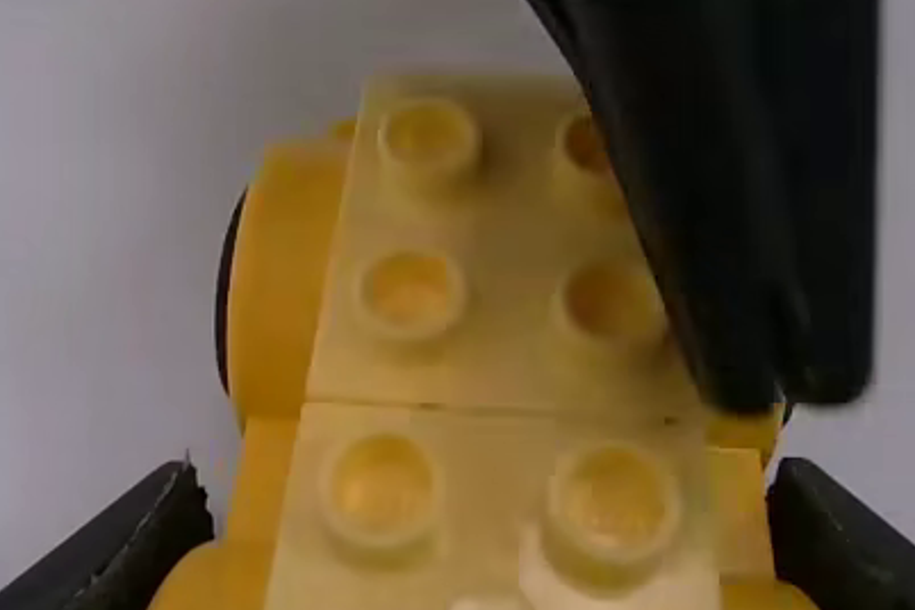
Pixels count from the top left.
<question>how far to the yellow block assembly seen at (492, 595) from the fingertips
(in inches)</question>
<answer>1.3 inches</answer>
